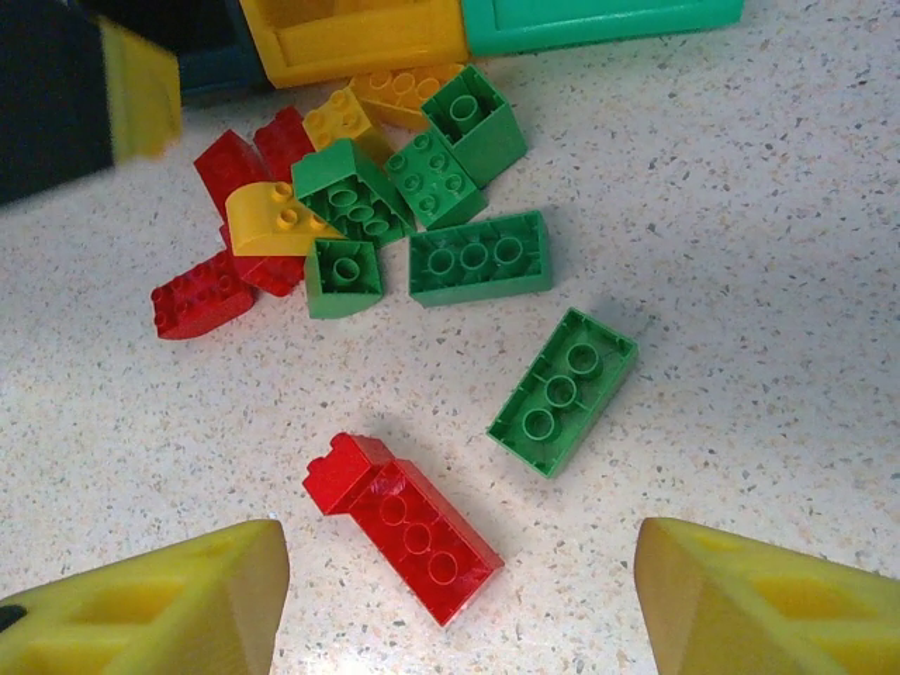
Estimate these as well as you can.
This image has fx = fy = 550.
**The arm sets a ruler down so it separates the long green plastic brick at pixel (585, 359) from the long red plastic brick at pixel (442, 558). Which side of the ruler is the long green plastic brick at pixel (585, 359) on in the image, right or left?**
right

**If this photo were printed on clear film and viewed from the back, would the long green plastic brick at pixel (585, 359) be on the left or right of the long red plastic brick at pixel (442, 558)?**
left

**When handing tools across in bottom-to-top image order, which of the long red plastic brick at pixel (442, 558) or the long green plastic brick at pixel (585, 359) passes over last?**
the long green plastic brick

